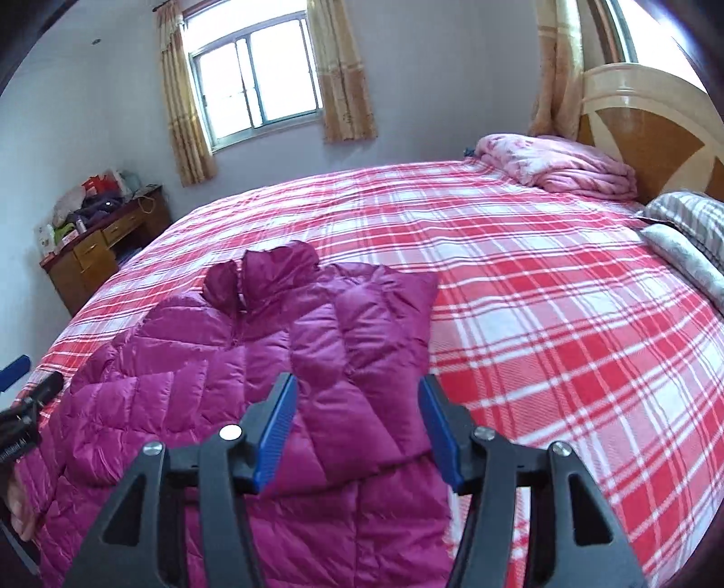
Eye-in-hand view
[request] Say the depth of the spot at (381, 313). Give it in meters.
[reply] Around 0.231 m.
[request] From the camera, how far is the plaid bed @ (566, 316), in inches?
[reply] Around 10.0 in.
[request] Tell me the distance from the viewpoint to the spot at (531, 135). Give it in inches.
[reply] Around 38.0 in.
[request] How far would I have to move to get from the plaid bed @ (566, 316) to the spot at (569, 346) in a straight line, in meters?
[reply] Around 0.050 m.
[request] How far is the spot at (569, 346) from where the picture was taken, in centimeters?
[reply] Around 22.2 cm.
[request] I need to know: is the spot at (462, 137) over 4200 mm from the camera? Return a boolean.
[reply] False
